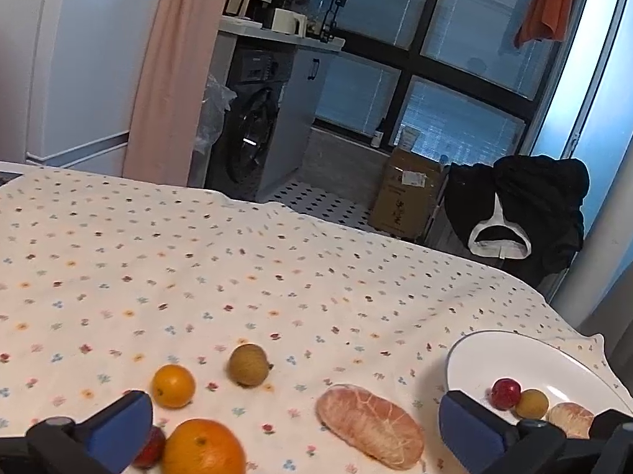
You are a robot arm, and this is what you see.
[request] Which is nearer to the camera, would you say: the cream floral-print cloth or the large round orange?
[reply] the large round orange
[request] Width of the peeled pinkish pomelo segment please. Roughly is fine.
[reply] around 4 centimetres
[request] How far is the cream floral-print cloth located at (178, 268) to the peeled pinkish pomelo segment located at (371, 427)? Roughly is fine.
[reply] around 21 centimetres
